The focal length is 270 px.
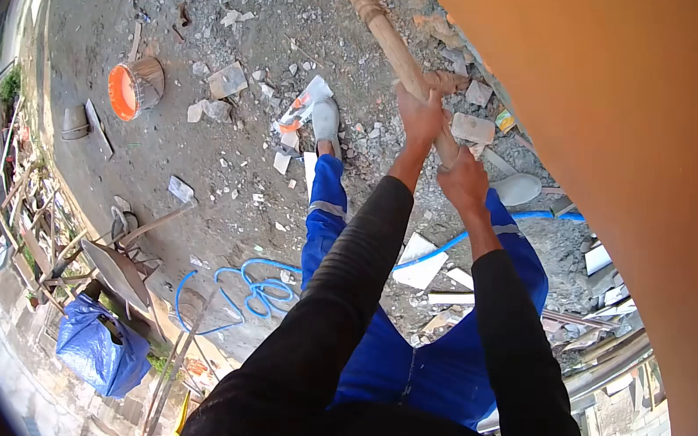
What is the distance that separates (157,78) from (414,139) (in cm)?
138.9

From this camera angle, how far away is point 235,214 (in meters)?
1.54

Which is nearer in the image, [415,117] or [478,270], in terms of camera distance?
[478,270]

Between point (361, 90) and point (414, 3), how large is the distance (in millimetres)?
354

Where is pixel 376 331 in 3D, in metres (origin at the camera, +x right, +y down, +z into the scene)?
(0.053, 0.235, 0.526)

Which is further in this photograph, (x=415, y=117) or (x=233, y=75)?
(x=233, y=75)

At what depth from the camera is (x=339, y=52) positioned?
798 millimetres

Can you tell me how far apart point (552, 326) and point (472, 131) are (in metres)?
1.40

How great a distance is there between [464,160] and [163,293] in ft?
13.18

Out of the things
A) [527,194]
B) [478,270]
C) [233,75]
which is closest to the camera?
[478,270]

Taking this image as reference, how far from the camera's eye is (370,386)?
44.4 cm

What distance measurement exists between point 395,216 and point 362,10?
0.41m

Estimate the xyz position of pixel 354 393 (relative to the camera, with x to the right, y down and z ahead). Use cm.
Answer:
(0.4, 33.2, 43.2)

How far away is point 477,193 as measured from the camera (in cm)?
42.3

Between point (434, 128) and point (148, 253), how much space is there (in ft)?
10.10

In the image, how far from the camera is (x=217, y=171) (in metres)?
1.35

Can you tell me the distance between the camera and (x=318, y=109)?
3.007 ft

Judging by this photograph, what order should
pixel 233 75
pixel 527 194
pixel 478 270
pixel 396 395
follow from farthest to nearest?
pixel 233 75 → pixel 527 194 → pixel 396 395 → pixel 478 270

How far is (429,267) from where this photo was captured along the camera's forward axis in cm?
133.6

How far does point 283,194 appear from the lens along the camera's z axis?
130.3 cm

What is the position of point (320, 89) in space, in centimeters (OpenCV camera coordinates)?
(-10.9, -46.5, 91.1)

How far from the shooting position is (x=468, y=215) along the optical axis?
408 millimetres
